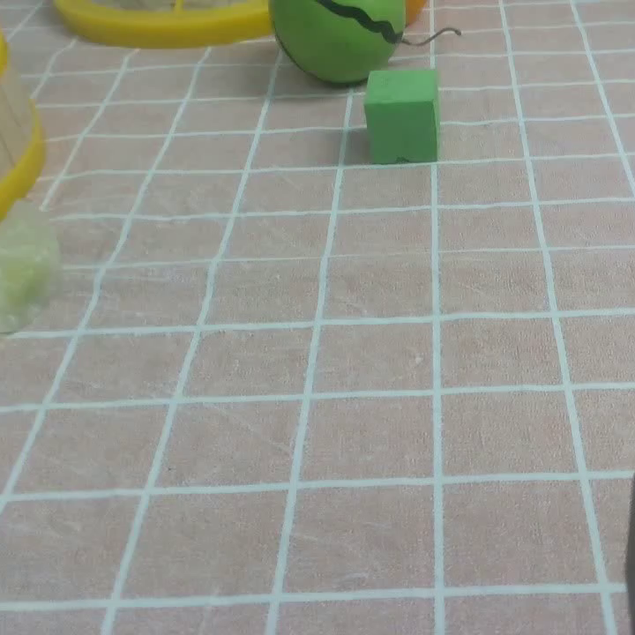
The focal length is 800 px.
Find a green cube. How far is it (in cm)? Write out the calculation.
Location: (402, 95)
Edge pixels: (399, 69), (403, 162)
Size in pixels = √((403 − 399)² + (162 − 69)²) = 93 px
True size ≈ 4.7 cm
Distance from the camera = focal length × true size ÷ size in pixels = 800 × 4.7 ÷ 93 = 40.4 cm
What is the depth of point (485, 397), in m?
0.305
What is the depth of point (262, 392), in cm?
31.2
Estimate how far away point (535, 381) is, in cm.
31.0
